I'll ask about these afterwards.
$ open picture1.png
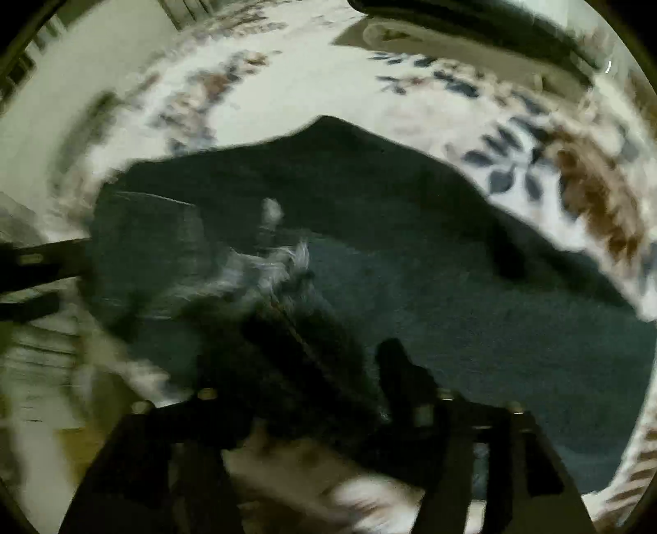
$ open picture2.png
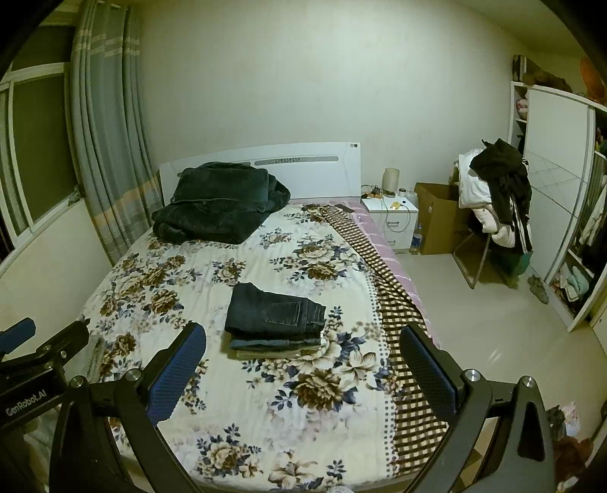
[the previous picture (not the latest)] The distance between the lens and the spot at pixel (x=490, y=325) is 13.0 centimetres.
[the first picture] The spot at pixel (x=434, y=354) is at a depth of 13.1 centimetres.
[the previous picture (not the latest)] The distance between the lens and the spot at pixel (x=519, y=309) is 12.8 centimetres.
